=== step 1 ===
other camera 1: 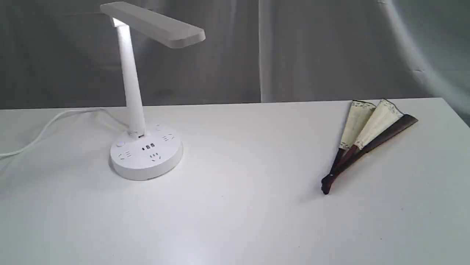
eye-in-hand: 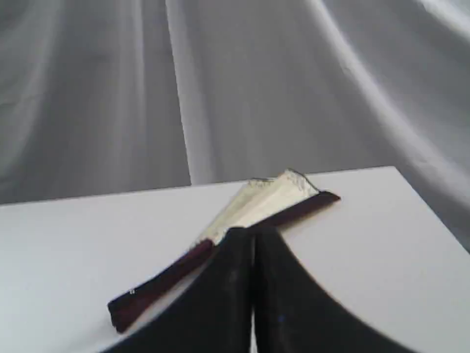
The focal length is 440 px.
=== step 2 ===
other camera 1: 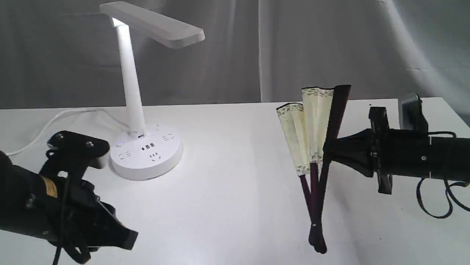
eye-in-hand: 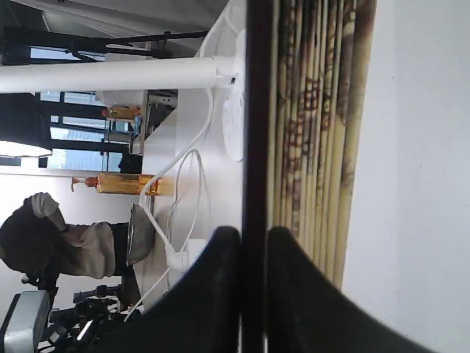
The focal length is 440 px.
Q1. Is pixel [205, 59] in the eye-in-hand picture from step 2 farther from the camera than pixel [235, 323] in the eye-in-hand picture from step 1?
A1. Yep.

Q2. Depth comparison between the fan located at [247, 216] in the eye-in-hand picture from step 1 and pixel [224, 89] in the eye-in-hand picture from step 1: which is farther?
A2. pixel [224, 89] in the eye-in-hand picture from step 1

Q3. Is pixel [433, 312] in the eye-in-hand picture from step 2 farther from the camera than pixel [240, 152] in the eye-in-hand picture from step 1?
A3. Nope.

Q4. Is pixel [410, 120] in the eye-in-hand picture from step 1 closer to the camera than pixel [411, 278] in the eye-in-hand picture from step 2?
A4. Nope.

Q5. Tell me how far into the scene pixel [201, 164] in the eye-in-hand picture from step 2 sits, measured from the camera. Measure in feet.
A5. 2.6

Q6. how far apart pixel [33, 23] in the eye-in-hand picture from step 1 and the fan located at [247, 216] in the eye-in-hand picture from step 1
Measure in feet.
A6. 3.7

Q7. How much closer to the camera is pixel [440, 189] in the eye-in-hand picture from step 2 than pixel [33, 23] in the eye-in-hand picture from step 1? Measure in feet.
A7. 3.8

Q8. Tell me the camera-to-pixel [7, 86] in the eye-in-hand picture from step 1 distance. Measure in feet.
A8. 4.7

